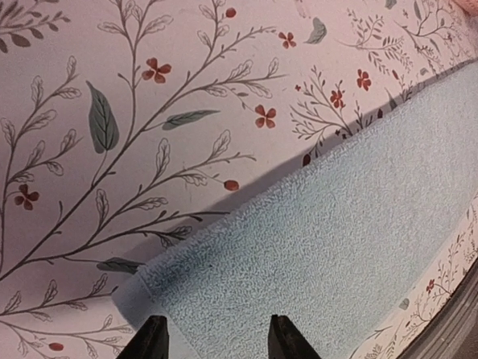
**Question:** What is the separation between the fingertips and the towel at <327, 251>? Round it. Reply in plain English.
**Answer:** From the end effector fingertips to the towel at <327, 251> it is 4 inches.

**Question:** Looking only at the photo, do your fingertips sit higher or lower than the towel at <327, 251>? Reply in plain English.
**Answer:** The fingertips are lower in the photo.

